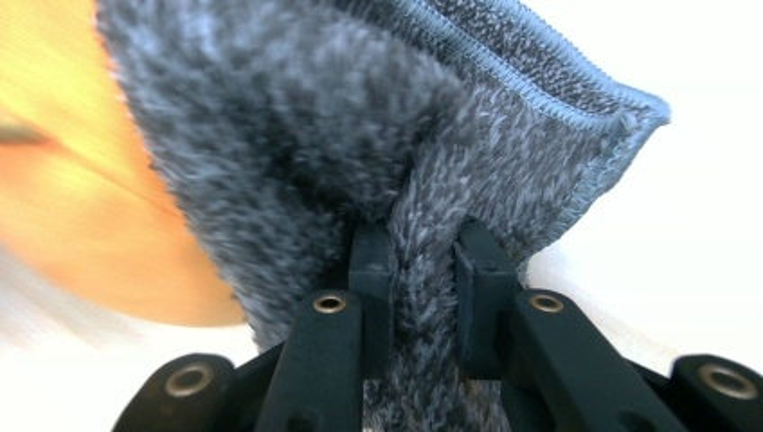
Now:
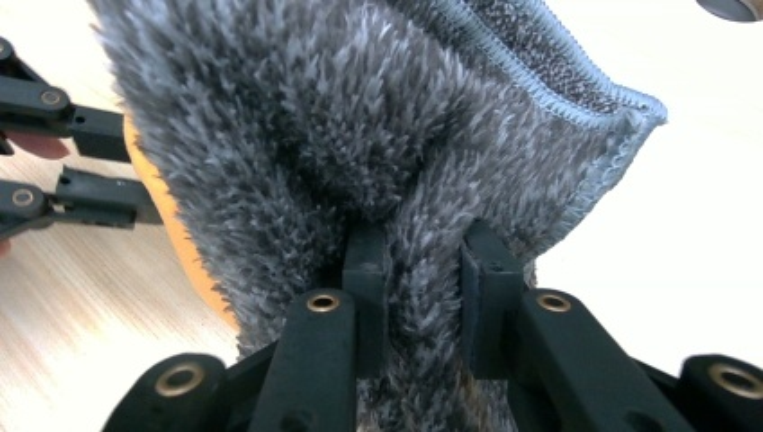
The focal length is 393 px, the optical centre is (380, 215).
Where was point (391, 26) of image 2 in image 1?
moved
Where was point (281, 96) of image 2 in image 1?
moved
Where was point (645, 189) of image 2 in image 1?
hidden
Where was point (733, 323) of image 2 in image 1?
[655, 218]
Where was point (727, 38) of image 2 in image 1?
out of view
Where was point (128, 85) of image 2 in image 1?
moved
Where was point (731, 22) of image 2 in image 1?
out of view
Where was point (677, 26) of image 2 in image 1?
out of view
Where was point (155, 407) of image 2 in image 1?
on the gripper
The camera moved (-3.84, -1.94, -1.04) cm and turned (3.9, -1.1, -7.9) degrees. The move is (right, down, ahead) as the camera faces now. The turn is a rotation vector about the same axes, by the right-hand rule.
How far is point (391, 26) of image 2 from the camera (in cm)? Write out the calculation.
Same point in image 1: it moved, so can't triangulate
Depth: about 7.5 cm
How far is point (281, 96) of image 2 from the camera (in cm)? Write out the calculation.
Same point in image 1: it moved, so can't triangulate
Depth: about 7.3 cm
